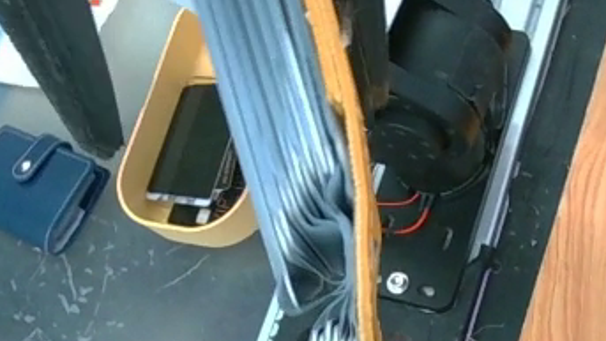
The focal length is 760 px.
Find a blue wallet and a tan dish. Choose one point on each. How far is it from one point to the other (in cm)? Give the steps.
Blue wallet: pixel (32, 184), depth ≈ 56.0 cm
Tan dish: pixel (186, 149), depth ≈ 53.9 cm
Difference in the image plane ≈ 12.2 cm
Depth difference = 56.0 - 53.9 = 2.1 cm
Straight-line distance = √(difference in the image plane² + depth difference²) = √(12.2² + 2.1²) = 12.4 cm
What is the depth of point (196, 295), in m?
0.515
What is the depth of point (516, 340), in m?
0.461
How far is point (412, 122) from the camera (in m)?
0.377
